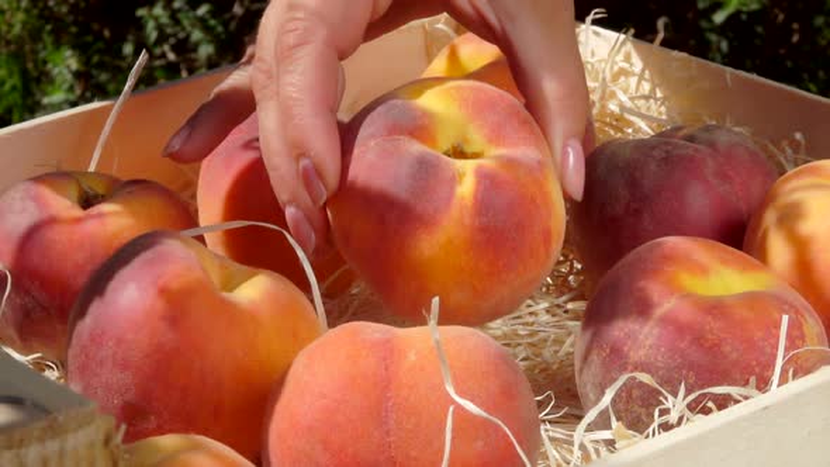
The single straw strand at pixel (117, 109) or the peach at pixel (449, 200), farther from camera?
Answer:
The single straw strand.
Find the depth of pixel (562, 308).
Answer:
~68.9 cm.
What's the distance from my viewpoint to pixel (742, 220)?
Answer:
~65.3 cm.
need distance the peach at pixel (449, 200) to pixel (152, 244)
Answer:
~9.2 cm.
